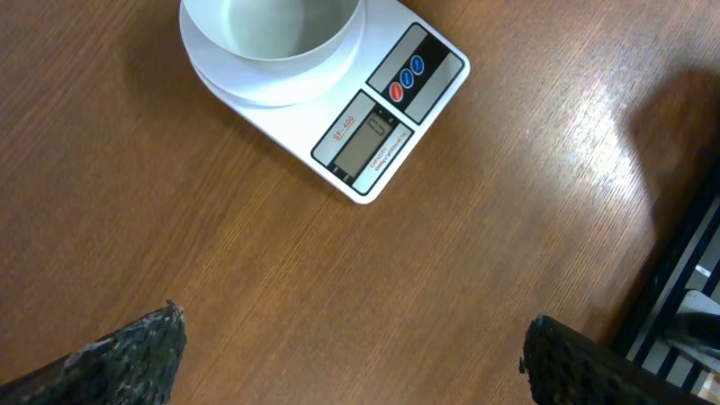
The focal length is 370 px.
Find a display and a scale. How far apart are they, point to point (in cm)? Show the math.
Display: pixel (376, 128), depth: about 29.2 cm
Scale: pixel (349, 113), depth: about 29.0 cm
Difference in the image plane: about 2.5 cm
Depth difference = 29.2 - 29.0 = 0.2 cm
Total distance = sqrt(difference in the image plane^2 + depth difference^2) = sqrt(2.5^2 + 0.2^2) = 2.5 cm
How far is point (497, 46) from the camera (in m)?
0.321
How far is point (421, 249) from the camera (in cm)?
30.1
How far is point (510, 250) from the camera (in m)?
0.302
